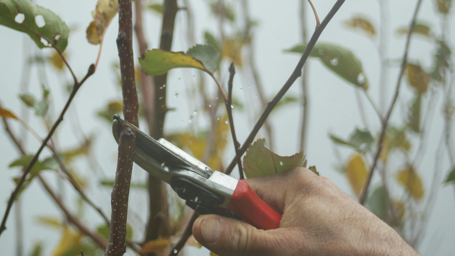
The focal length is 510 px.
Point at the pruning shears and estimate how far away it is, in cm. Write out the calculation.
Position in the image: (199, 180)
Endpoints: (112, 130), (277, 227)
Size in pixels = sqrt((277 - 112)^2 + (227 - 130)^2) = 191 px
Actual size: about 11.7 cm
Depth = focal length * actual size / size in pixels = 510 * 11.7 / 191 = 31.2 cm
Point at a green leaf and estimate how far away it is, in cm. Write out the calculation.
Position in the image: (337, 62)
Endpoints: (298, 44), (369, 84)
Size in pixels = sqrt((369 - 298)^2 + (84 - 44)^2) = 81 px
Actual size: about 5.8 cm
Depth = focal length * actual size / size in pixels = 510 * 5.8 / 81 = 36.5 cm
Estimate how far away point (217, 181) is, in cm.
31.4
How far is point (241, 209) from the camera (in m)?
0.316
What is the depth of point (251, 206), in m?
0.318
